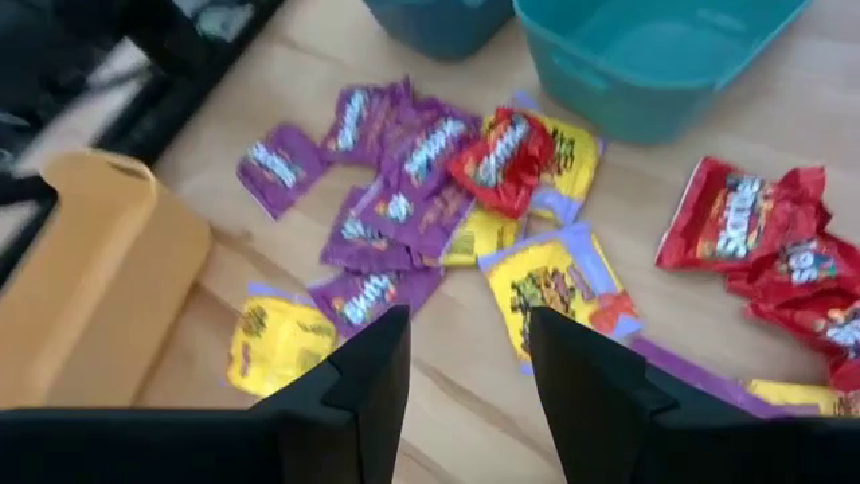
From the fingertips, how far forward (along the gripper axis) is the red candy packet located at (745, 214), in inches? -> 5.7 in forward.
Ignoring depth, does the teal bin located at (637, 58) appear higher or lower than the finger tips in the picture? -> The teal bin located at (637, 58) is higher in the picture.
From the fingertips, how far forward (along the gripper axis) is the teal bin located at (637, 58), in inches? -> 10.3 in forward.
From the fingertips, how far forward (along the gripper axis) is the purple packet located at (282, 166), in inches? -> 11.2 in forward.
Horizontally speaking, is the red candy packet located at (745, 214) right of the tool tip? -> Yes
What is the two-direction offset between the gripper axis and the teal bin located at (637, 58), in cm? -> Move the gripper 14.7 cm to the right and 7.3 cm up.
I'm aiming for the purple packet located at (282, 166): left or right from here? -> Left, no doubt.
